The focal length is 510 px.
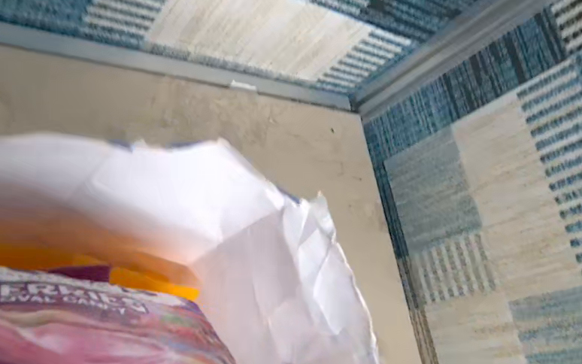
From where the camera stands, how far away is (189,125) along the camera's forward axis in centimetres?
52.9

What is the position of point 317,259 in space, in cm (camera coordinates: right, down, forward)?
(0.9, 2.9, 19.9)

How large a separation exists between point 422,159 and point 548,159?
0.160 metres

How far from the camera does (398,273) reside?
0.672 m

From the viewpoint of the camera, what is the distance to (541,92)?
0.607 meters

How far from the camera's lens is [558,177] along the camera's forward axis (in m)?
0.588

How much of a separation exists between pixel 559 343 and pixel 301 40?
0.424 metres

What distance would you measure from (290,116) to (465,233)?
0.852ft

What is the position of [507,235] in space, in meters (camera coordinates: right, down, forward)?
(0.246, 0.061, 0.625)

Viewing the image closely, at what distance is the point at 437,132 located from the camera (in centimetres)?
70.3

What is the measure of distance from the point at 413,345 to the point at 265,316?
46.6 centimetres

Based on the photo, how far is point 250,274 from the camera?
22.6cm

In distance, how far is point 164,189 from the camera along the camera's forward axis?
195mm

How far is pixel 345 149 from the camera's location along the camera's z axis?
69.1cm

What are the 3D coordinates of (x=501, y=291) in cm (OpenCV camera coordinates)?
(24.1, 12.2, 62.6)

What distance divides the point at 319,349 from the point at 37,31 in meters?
0.414

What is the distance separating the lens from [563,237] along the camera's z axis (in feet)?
1.904

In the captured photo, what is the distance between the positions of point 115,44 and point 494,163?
458mm
